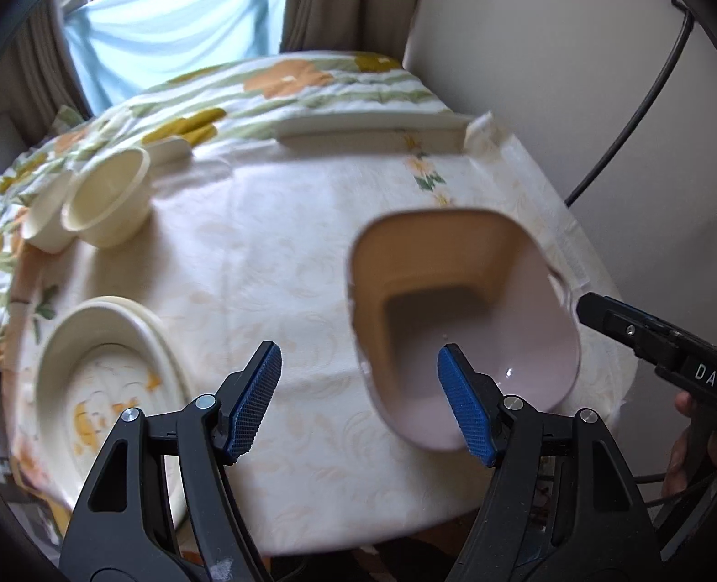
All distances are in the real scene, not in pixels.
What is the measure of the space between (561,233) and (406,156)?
183 mm

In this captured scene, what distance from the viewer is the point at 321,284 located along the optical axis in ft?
0.67

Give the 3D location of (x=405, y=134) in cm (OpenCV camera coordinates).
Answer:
(5.5, -18.4, 29.2)

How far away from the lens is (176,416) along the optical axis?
68 millimetres

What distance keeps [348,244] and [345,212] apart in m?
0.03

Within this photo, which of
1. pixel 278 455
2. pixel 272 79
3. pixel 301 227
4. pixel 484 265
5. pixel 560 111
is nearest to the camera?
pixel 278 455

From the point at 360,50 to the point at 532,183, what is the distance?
123.0cm

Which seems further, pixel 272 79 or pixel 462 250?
pixel 272 79

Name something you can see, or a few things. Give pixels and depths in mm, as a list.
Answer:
- pink baking dish (466, 315): 202 mm

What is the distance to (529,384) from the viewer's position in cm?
15.2

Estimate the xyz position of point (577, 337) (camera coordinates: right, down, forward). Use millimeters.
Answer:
(133, 30, 132)

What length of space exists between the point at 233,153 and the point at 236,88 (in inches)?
26.42

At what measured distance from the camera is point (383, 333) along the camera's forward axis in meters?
0.19

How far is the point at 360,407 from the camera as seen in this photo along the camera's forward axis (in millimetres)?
168

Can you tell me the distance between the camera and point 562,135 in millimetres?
470

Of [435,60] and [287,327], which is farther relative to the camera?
[435,60]

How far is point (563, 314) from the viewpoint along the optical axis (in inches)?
5.68

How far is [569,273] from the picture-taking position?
0.21m
